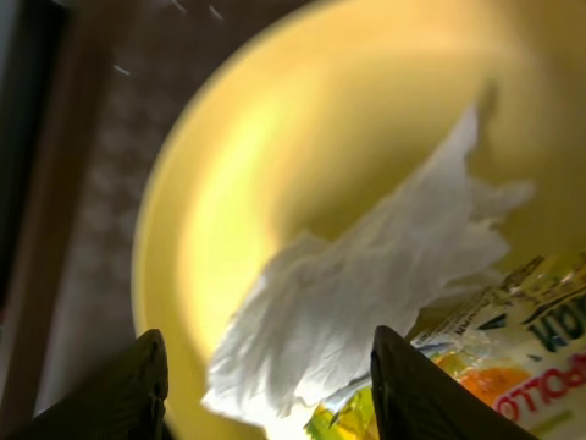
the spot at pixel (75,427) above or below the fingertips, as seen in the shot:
below
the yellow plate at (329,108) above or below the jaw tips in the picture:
above
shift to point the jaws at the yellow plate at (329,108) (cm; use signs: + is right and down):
(2.3, -4.9)
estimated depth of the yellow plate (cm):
13.8
